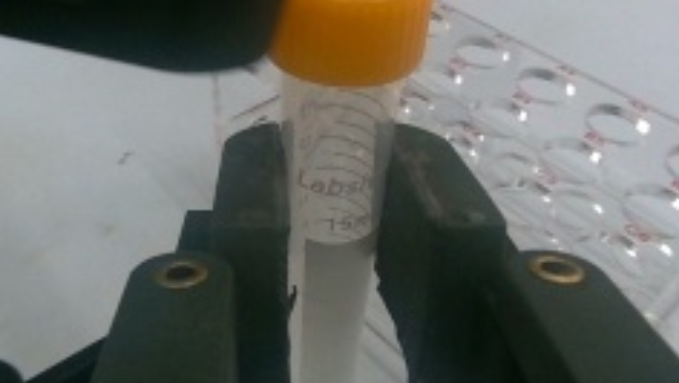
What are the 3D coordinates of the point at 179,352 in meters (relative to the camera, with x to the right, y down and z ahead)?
(-0.016, 0.016, 0.060)

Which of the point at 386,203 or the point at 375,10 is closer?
the point at 375,10

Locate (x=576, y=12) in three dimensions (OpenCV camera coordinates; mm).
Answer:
(136, -103, 372)

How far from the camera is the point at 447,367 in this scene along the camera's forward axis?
86mm

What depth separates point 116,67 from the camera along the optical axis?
0.301 meters

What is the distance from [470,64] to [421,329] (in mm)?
135

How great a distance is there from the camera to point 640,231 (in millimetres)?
155

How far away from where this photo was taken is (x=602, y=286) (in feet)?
0.246

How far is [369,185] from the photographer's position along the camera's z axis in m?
0.086

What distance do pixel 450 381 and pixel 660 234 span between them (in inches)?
3.61

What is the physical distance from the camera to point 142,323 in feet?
0.209

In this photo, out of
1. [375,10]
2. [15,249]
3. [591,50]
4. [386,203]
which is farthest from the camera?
[591,50]

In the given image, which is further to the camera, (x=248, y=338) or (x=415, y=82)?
(x=415, y=82)

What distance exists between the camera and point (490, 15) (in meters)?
0.363

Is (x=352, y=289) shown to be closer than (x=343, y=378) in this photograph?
Yes

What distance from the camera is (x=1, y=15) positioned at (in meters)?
0.054

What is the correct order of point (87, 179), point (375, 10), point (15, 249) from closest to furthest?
point (375, 10)
point (15, 249)
point (87, 179)

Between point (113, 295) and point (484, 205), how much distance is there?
16.3cm

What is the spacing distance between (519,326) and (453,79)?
135 millimetres

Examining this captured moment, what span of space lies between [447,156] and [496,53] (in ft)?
0.404

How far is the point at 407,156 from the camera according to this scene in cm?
9.2

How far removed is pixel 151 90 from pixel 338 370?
21.2cm

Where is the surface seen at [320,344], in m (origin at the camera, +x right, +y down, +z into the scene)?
(-0.003, 0.026, 0.106)
